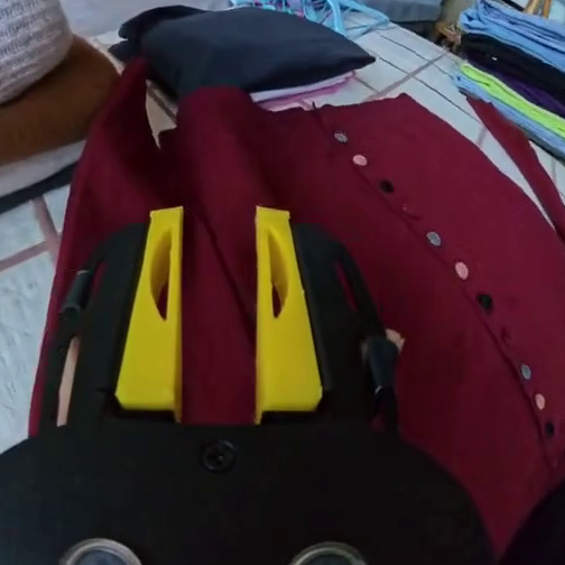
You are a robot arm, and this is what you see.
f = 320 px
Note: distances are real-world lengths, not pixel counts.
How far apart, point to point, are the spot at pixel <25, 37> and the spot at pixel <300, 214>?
The spot at pixel <25, 37> and the spot at pixel <300, 214> sit about 27.9 centimeters from each other.
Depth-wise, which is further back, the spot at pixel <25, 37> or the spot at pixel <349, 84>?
Between the spot at pixel <349, 84> and the spot at pixel <25, 37>, the one that lies farther from the camera is the spot at pixel <349, 84>.
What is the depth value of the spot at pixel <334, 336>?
The z-distance from the camera to the spot at pixel <334, 336> is 8.3 centimeters.
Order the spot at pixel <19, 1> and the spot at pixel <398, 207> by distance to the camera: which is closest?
Looking at the spot at pixel <19, 1> and the spot at pixel <398, 207>, the camera sits closer to the spot at pixel <19, 1>.
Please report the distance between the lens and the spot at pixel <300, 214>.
The image puts the spot at pixel <300, 214> at a depth of 30.4 centimeters.
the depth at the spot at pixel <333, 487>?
The distance between the lens and the spot at pixel <333, 487> is 5.3 centimeters.
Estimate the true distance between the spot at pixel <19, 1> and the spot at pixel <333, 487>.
The direct distance between the spot at pixel <19, 1> and the spot at pixel <333, 487> works out to 27.4 centimeters.
